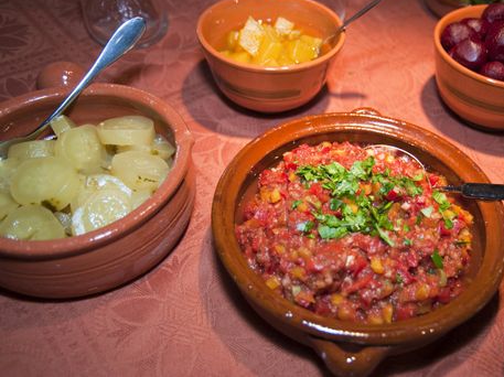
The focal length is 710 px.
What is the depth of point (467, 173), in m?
0.507
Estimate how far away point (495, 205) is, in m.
0.482
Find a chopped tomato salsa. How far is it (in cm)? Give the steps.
Location: (355, 233)
Endpoints: (245, 208), (468, 259)
Apparent size = √((468 - 245)² + (259 - 208)²) = 229 px
True size ≈ 15.4 cm
Distance = focal length × true size / apparent size = 710 × 15.4 / 229 = 47.7 cm
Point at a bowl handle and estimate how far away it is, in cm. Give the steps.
Location: (60, 75)
Endpoints: (36, 79), (84, 71)
Apparent size = √((84 - 36)² + (79 - 71)²) = 49 px
True size ≈ 3.8 cm
Distance = focal length × true size / apparent size = 710 × 3.8 / 49 = 55.1 cm
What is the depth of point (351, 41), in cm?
72.7
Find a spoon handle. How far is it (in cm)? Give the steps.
Location: (103, 61)
Endpoints: (36, 135), (142, 19)
Apparent size = √((142 - 36)² + (135 - 19)²) = 157 px
True size ≈ 12.3 cm
Distance = focal length × true size / apparent size = 710 × 12.3 / 157 = 55.6 cm
